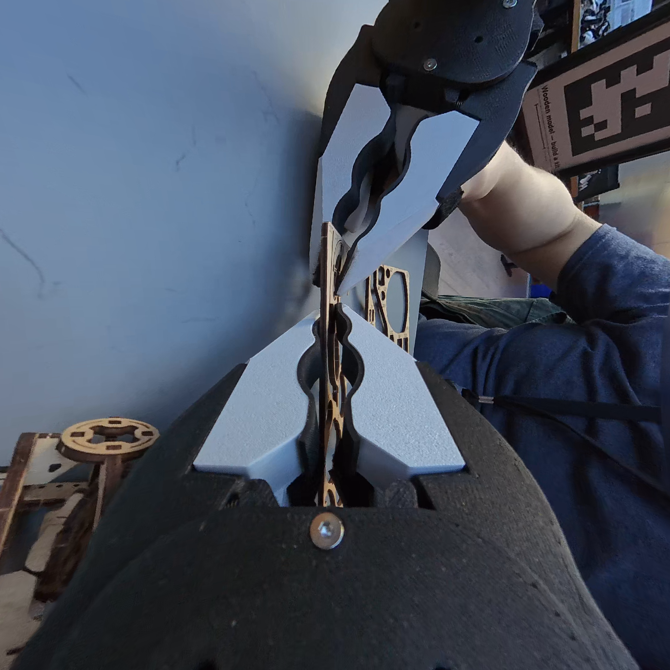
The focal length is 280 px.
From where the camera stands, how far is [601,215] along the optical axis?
3844mm

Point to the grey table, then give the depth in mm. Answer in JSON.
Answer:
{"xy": [145, 181], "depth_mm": 106}

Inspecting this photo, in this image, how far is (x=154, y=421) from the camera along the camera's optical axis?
111mm

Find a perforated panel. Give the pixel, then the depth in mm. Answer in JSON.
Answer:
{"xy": [389, 308], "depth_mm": 242}

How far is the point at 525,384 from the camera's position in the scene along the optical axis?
32.7cm

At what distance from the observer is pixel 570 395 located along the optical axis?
0.996 feet

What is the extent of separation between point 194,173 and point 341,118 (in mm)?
79

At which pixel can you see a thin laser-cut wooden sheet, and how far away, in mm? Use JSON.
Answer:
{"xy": [328, 261], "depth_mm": 126}

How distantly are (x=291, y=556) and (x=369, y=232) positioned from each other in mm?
125

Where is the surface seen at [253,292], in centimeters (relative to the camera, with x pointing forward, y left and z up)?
(14.2, 4.1, 2.1)

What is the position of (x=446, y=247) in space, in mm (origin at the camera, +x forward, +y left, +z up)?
(2099, -835, 650)

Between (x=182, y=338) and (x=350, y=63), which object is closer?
(x=182, y=338)

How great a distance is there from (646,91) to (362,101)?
2.346 ft

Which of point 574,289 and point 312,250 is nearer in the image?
point 312,250

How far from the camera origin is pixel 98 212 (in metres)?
0.096

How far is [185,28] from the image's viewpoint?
11.4 centimetres

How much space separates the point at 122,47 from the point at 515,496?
18.1cm

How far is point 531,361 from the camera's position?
335mm

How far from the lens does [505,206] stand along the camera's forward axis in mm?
294

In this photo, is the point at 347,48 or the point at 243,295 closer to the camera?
the point at 243,295

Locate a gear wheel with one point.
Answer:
(109, 438)
